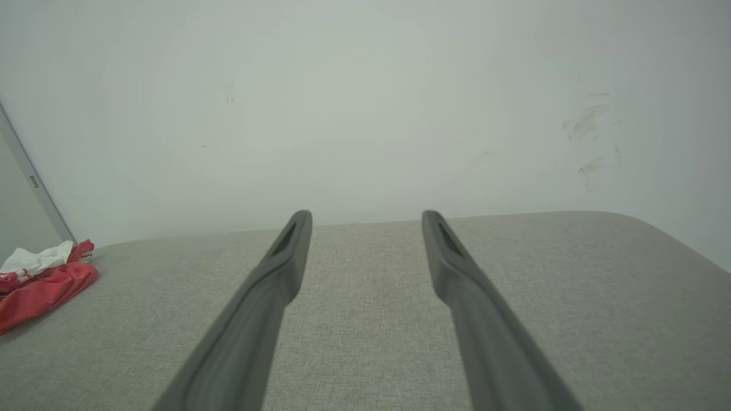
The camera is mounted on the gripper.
**Question:** Judging by depth only, is the spot at pixel <495, 240> nearer to the viewer than the spot at pixel <181, 316>?
(A) No
(B) Yes
**Answer:** A

**Question:** Judging by depth only, is the spot at pixel <592, 242> nearer to the viewer than the spot at pixel <462, 304>?
(A) No
(B) Yes
**Answer:** A

**Question:** Judging by depth only, is the spot at pixel <613, 249> nearer to the viewer than the spot at pixel <352, 178>?
(A) Yes
(B) No
**Answer:** A

**Question:** Work out how far the spot at pixel <112, 317> is from the camera's viewpoint.
(A) 338 mm
(B) 210 mm
**Answer:** A

